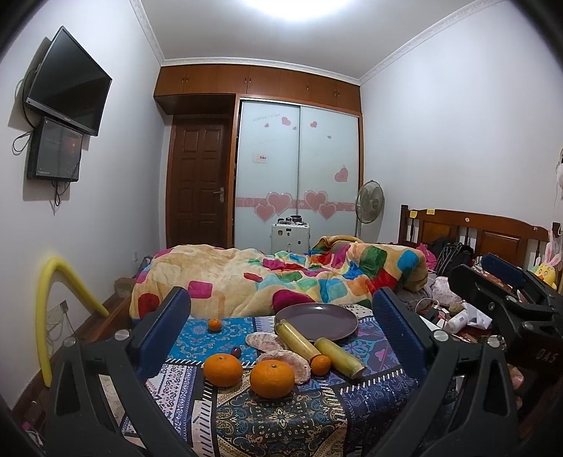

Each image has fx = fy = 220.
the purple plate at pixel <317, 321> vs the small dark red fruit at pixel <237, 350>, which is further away purple plate
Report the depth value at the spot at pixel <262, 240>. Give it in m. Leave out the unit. 2.37
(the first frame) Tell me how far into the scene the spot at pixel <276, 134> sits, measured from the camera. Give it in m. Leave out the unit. 2.28
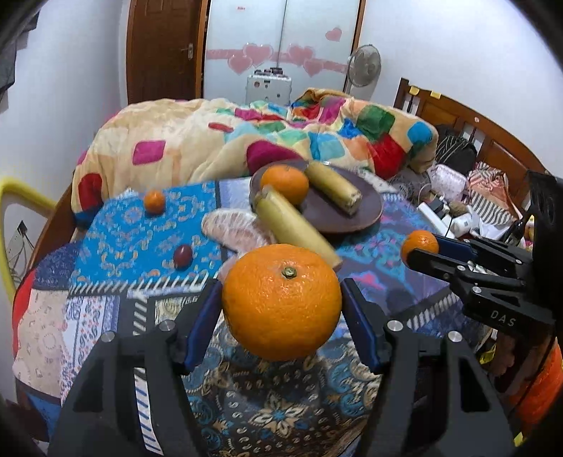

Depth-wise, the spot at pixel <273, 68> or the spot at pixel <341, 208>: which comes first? spot at pixel <341, 208>
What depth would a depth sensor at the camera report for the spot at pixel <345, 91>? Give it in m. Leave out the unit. 1.77
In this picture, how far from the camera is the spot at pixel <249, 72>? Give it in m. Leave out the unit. 1.63
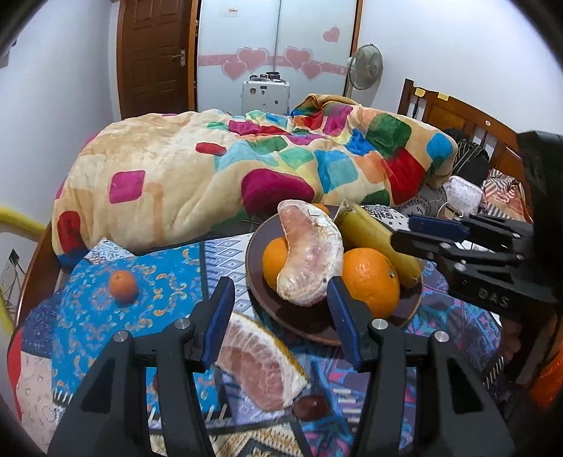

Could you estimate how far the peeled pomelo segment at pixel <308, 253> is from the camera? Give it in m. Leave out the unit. 0.16
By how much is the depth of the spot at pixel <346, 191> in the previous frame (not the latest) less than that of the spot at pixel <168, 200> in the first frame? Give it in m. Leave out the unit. 2.39
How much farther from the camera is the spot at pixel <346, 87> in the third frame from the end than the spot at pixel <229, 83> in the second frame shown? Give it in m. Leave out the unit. 0.67
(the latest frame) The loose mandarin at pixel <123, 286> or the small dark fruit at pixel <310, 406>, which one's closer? small dark fruit
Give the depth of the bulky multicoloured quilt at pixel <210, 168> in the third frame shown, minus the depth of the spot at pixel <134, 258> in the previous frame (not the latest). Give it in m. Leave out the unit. 0.25
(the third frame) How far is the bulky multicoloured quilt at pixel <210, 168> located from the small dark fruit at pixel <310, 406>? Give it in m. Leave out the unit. 0.46
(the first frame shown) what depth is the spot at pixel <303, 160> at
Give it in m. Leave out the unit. 2.36
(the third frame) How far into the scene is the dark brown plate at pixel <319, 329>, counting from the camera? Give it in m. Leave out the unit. 0.16
